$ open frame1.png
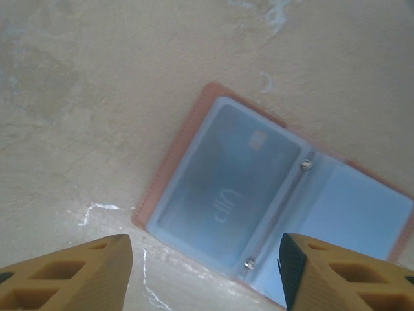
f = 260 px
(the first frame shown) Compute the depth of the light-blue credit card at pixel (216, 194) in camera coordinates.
Around 15.5 centimeters.
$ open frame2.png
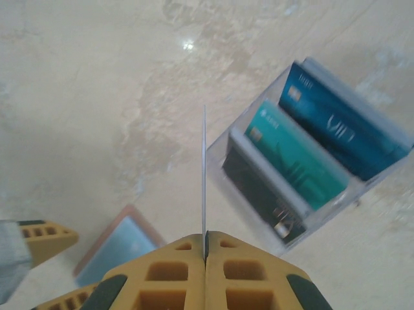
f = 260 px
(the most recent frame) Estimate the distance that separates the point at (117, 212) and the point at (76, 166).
Around 8.8 centimeters.
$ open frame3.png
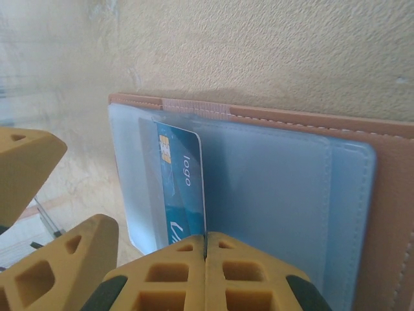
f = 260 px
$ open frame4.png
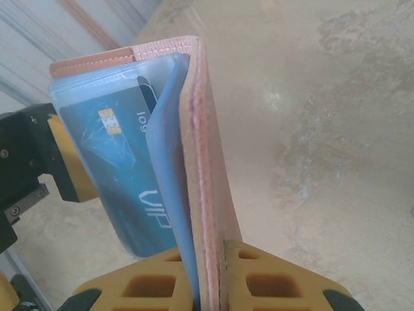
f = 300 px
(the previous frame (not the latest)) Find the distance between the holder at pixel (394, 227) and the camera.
Around 6.4 centimeters.
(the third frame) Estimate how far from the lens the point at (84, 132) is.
Around 22.4 centimeters.
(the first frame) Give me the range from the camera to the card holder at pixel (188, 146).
Around 16.7 centimeters.
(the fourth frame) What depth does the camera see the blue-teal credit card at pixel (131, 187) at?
Around 13.1 centimeters.
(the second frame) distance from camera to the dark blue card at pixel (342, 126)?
Around 17.4 centimeters.
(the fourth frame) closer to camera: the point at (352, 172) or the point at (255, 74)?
The point at (352, 172).
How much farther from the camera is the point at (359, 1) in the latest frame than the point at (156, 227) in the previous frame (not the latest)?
30.5 centimeters.
